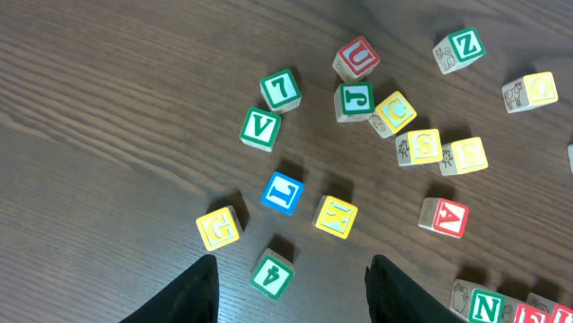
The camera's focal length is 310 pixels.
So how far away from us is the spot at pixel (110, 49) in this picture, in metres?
0.311 m
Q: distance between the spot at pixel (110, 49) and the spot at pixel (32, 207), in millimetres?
169 mm
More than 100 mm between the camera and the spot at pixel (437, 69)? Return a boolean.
true
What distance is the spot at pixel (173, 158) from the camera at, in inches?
11.9 in
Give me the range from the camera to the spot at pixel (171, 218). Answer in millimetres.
296 mm
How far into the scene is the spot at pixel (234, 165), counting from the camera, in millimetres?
303 mm
